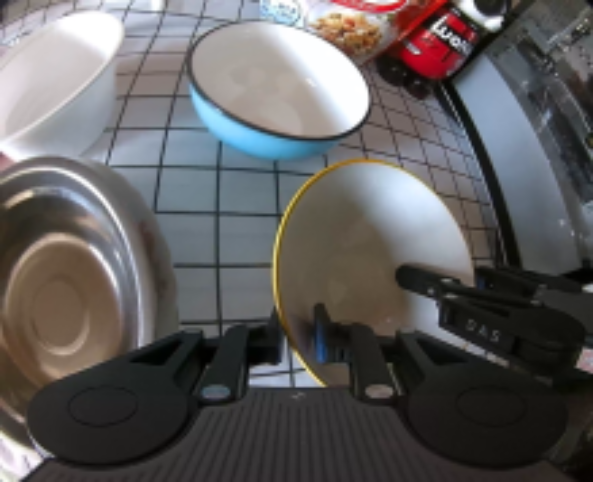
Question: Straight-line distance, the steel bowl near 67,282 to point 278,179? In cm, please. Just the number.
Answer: 18.5

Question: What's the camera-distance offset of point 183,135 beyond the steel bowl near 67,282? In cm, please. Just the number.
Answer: 6.6

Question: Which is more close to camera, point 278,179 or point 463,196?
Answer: point 278,179

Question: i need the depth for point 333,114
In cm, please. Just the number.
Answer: 21.7

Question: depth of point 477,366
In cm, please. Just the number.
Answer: 6.2

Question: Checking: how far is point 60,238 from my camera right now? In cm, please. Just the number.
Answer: 14.2

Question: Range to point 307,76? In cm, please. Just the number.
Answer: 21.6

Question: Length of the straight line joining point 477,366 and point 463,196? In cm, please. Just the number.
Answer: 31.2

